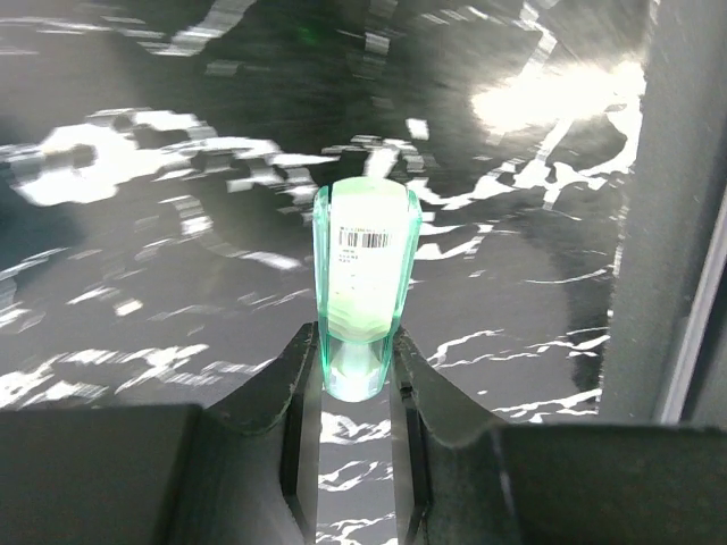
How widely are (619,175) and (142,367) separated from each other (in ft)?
0.716

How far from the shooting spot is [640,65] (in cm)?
12.2

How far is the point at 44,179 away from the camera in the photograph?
157 mm

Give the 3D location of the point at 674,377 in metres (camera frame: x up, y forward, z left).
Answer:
(-0.049, 0.211, -0.149)

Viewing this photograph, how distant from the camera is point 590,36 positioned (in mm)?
119

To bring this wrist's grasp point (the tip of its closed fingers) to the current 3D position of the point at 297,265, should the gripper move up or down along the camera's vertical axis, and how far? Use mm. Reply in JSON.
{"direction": "up", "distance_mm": 24}

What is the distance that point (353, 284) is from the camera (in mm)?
120

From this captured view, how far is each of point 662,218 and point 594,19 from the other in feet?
0.273

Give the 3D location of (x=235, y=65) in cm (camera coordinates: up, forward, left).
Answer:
(6.3, 13.0, 3.8)

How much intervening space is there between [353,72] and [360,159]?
27 mm

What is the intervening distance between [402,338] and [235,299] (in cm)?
8.6

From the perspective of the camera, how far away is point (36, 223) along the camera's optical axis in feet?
0.553

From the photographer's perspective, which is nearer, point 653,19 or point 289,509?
point 289,509

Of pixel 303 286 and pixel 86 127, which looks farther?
pixel 303 286

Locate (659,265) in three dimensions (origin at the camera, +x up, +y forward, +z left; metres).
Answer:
(0.005, 0.177, -0.119)

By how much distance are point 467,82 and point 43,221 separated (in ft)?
0.532

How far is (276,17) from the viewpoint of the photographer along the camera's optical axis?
12.2 cm

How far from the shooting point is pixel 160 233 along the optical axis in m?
0.167

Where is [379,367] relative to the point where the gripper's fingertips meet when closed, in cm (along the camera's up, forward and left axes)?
(-1.2, 0.4, -0.7)

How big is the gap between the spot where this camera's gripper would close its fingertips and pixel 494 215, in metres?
0.062

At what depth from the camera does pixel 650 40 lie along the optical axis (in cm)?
11.9

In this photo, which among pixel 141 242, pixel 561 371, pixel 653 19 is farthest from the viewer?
pixel 561 371

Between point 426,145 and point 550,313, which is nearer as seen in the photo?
point 426,145

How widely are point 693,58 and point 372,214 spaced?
10.9cm

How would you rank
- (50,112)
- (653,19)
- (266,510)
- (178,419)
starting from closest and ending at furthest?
(178,419)
(266,510)
(653,19)
(50,112)

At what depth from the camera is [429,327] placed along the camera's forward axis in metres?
0.186

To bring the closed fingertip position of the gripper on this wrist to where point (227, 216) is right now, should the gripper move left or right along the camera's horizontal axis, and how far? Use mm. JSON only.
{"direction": "left", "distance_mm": 48}
